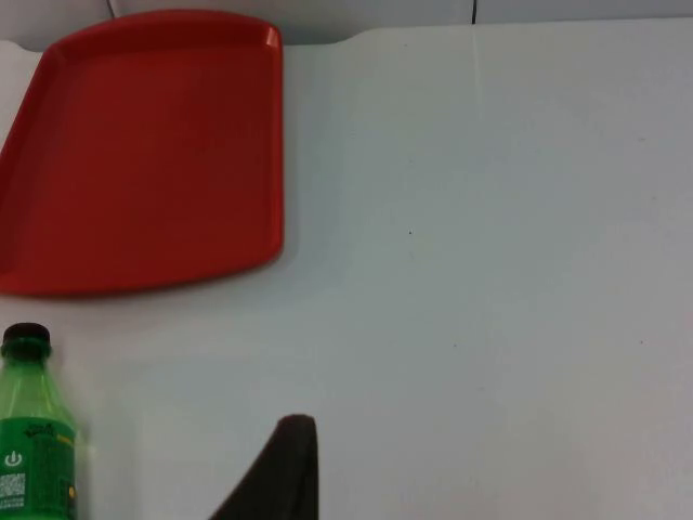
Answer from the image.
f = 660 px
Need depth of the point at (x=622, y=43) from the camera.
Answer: about 26.7 inches
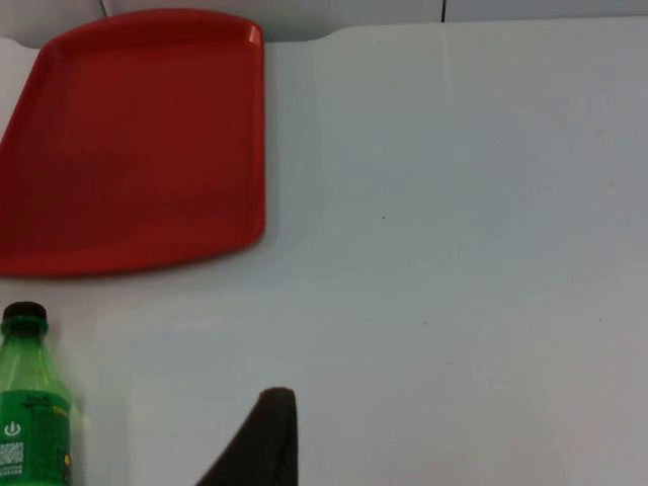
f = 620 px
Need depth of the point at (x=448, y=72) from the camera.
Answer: about 25.9 inches
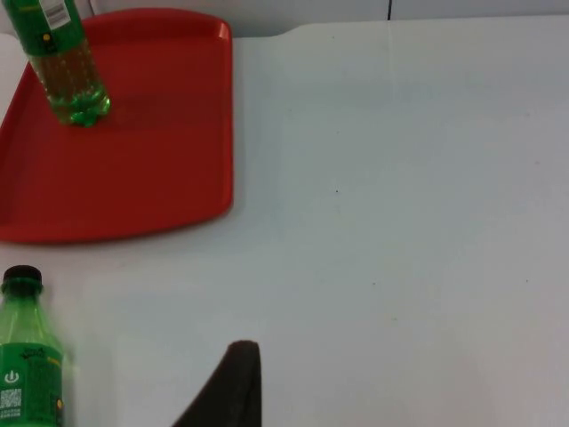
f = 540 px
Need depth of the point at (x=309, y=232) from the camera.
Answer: about 19.6 inches
